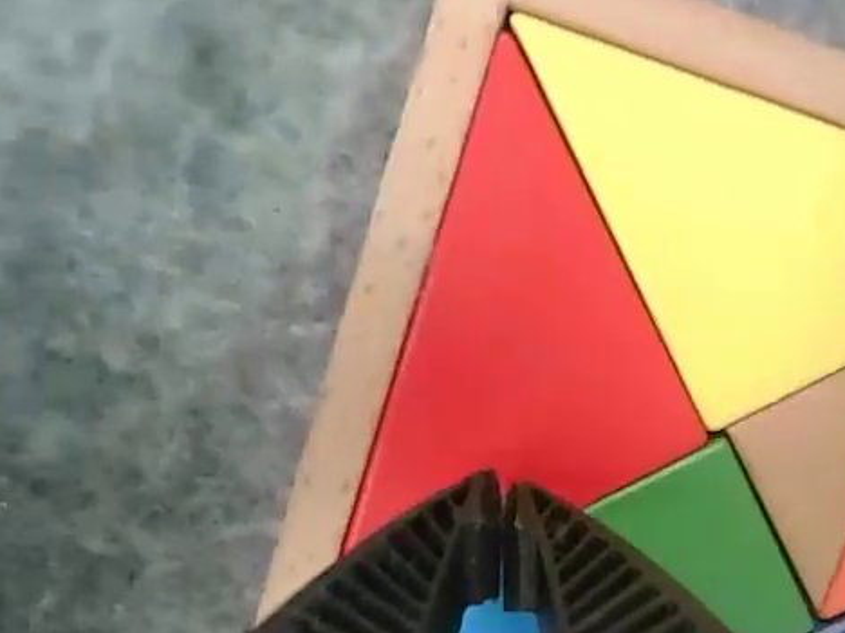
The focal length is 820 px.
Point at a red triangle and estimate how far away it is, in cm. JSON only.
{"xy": [531, 339], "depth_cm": 13.0}
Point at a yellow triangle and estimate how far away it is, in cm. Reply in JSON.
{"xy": [782, 231], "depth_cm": 12.8}
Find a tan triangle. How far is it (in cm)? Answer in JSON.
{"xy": [827, 455], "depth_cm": 13.2}
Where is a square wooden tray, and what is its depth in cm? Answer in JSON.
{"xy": [389, 285], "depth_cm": 13.0}
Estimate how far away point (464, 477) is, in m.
0.12
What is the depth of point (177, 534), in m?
0.14
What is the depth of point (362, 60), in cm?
13.2
